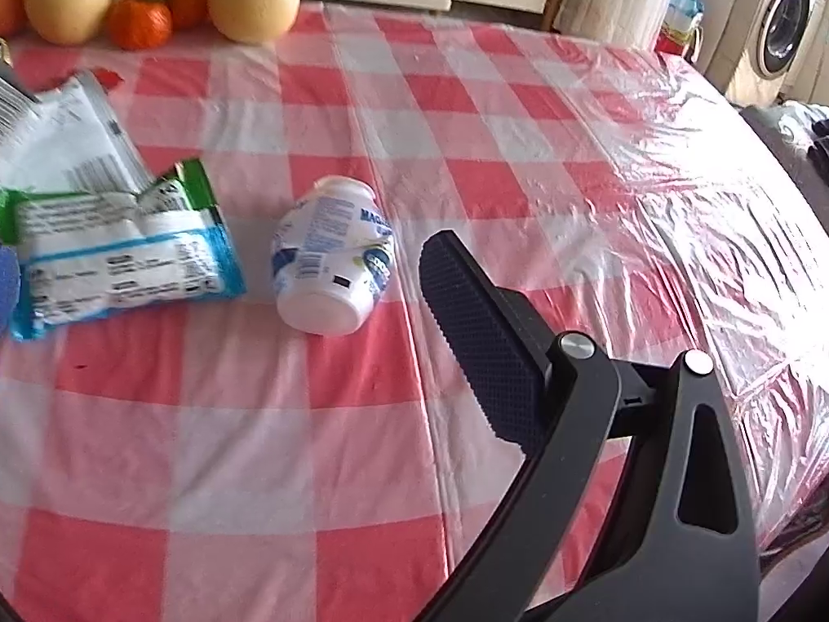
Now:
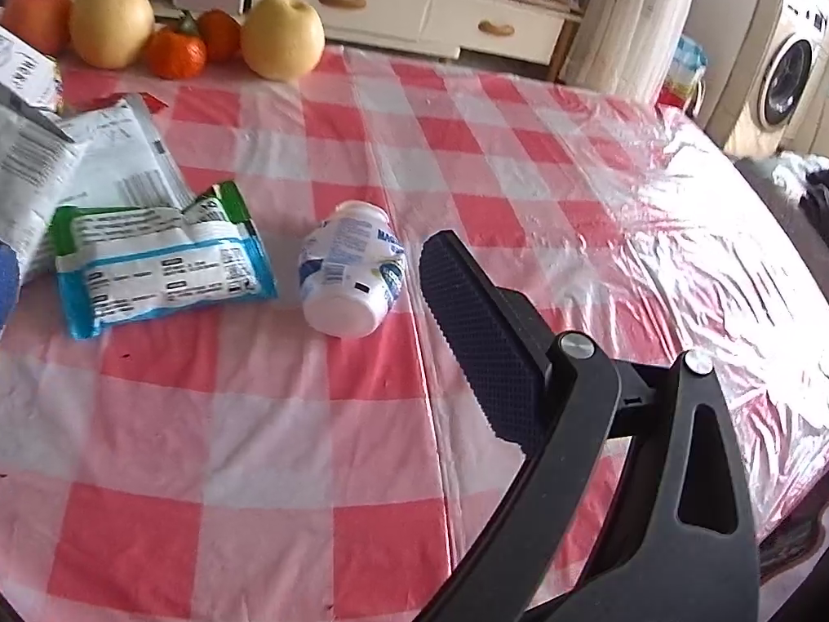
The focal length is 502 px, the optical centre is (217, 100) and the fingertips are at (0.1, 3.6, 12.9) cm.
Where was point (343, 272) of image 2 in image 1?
[320, 263]
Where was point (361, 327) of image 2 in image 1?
[343, 325]
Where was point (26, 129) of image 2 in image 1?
out of view
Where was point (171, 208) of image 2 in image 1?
[125, 194]
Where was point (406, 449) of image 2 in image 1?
[398, 461]
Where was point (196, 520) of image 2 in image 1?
[161, 549]
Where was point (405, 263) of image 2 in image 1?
[394, 246]
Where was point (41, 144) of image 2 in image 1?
out of view
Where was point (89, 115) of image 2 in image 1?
[37, 98]
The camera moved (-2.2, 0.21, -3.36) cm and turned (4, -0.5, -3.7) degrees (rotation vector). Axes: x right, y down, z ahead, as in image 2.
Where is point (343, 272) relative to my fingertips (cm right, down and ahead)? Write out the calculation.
Match in image 1: (320, 263)
Lens distortion: too large to triangulate
Depth by eye ≈ 24.1 cm
Right of the camera ≈ 6.5 cm
Down from the camera ≈ 8.8 cm
From the fingertips = (right, down, depth) − fingertips = (6.5, 8.8, 24.1) − (0.1, 3.6, 12.9) = (6.4, 5.2, 11.2) cm
Between the fingers? no
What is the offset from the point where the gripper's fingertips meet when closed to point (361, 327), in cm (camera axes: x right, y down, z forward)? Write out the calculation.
Match in image 1: (343, 325)
Lens distortion: too large to triangulate
Depth by eye ≈ 22.8 cm
Right of the camera ≈ 7.3 cm
Down from the camera ≈ 11.5 cm
From the fingertips = (right, down, depth) − fingertips = (7.3, 11.5, 22.8) − (0.1, 3.6, 12.9) = (7.2, 7.9, 9.9) cm
Between the fingers? no
